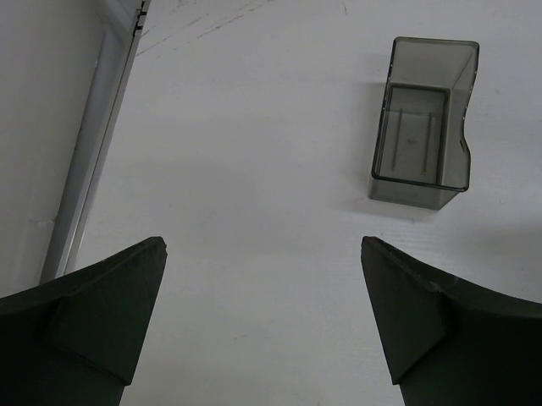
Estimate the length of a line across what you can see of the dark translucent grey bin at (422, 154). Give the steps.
Actual size ~ 16.6 cm
Edge pixels: (417, 206), (433, 40)
Size in the image = sqrt((433 - 417)**2 + (206 - 40)**2) = 167 px
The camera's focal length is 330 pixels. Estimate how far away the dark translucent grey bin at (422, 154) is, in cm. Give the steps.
Depth = focal length * actual size / size in the image = 330 * 16.6 / 167 = 32.8 cm
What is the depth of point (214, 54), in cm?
44.6
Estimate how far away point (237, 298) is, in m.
0.336
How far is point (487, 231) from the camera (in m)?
0.320
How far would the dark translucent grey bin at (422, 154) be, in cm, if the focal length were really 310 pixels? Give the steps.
Depth = focal length * actual size / size in the image = 310 * 16.6 / 167 = 30.8 cm
